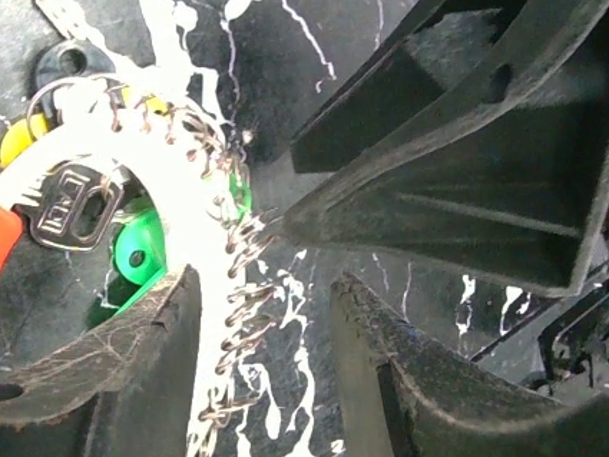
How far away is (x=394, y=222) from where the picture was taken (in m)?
0.17

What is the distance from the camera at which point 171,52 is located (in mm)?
181

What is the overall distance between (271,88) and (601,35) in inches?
4.34

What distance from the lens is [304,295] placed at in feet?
0.78

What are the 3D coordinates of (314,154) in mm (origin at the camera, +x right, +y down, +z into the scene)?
(3, -24, 201)

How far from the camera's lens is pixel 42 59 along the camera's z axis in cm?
15.7

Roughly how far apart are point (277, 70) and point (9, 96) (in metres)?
0.09

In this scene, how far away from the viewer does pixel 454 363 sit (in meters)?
0.09

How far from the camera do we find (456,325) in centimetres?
31.0

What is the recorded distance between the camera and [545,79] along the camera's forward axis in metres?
0.12

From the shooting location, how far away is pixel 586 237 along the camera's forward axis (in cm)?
15.1

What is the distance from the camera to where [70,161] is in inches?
6.32

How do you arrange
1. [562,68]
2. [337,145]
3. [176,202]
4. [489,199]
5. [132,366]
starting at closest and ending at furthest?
[132,366] → [562,68] → [489,199] → [176,202] → [337,145]

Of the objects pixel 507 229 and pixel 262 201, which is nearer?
pixel 507 229

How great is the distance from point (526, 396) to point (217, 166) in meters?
0.13

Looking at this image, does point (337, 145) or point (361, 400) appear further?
point (337, 145)

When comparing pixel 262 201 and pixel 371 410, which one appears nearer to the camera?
pixel 371 410

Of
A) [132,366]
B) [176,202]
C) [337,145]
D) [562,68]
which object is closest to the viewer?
[132,366]

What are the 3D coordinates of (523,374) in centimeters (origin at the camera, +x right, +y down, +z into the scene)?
(12.7, 8.5, 37.0)

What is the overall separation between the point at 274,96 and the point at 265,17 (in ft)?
0.09

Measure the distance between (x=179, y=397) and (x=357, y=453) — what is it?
0.04m

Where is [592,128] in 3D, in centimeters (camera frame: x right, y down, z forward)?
(6.2, -2.2, 13.6)

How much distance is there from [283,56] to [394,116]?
0.05 m
